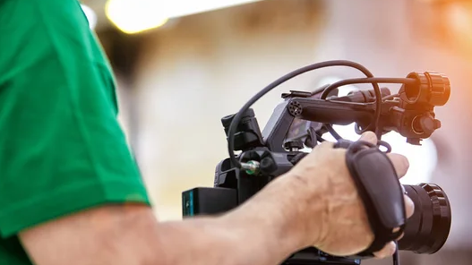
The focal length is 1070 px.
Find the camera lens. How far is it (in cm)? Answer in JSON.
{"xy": [426, 219], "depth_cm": 116.6}
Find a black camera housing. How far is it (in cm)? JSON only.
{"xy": [308, 132], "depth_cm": 117.6}
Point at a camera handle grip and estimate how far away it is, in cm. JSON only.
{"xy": [376, 192], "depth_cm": 99.0}
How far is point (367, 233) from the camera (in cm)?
100.8
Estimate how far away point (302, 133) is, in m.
1.169
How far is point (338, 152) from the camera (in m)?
1.005
